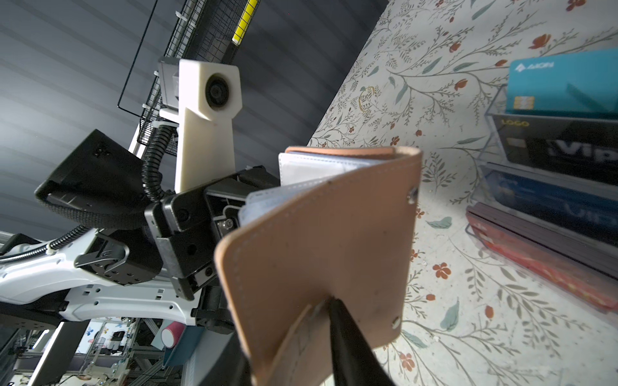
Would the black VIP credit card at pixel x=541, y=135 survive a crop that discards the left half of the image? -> yes
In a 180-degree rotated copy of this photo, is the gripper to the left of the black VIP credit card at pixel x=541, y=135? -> no
